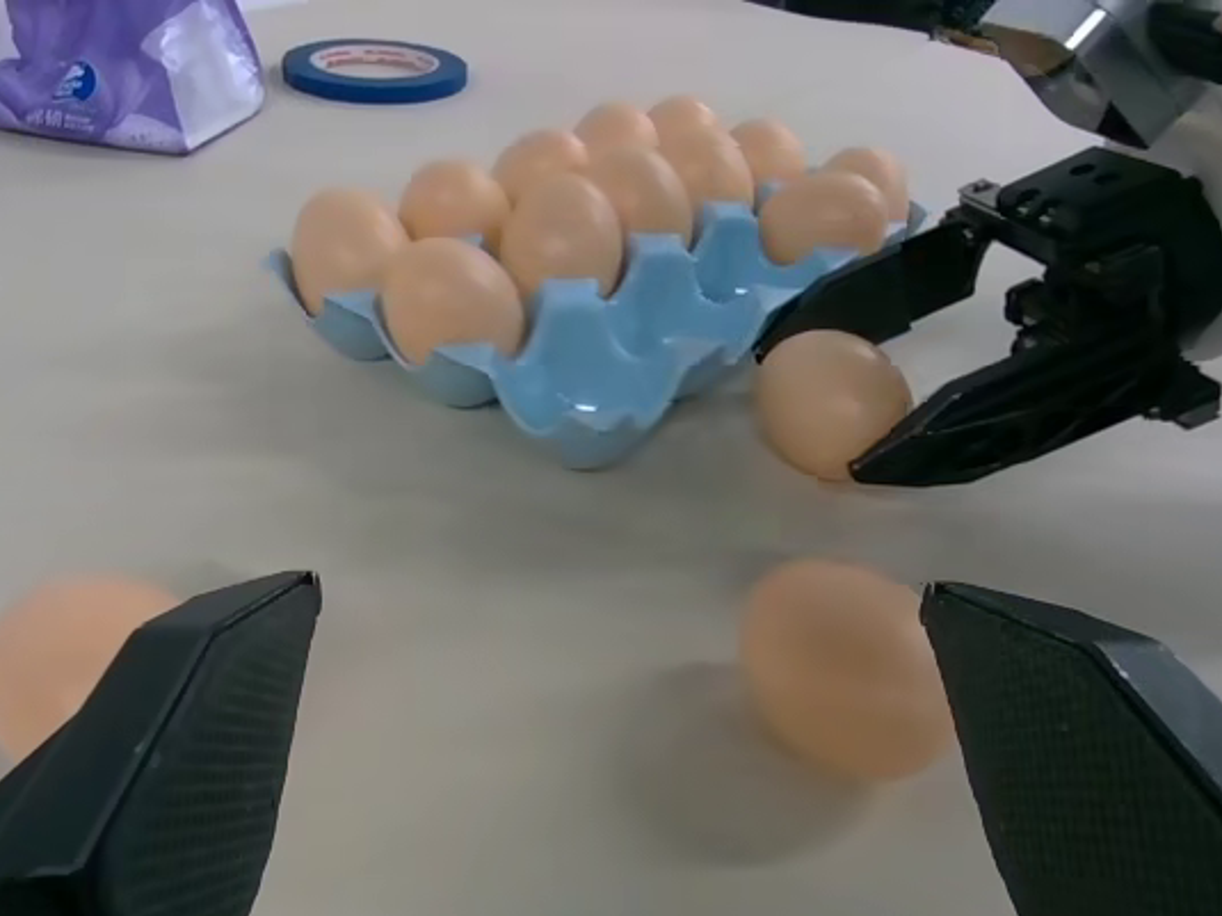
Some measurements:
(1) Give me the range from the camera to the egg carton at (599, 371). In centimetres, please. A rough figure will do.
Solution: 26 centimetres
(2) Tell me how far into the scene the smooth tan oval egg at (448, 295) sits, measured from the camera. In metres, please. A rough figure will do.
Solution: 0.25 metres
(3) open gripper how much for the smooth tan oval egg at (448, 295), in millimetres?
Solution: 38 millimetres
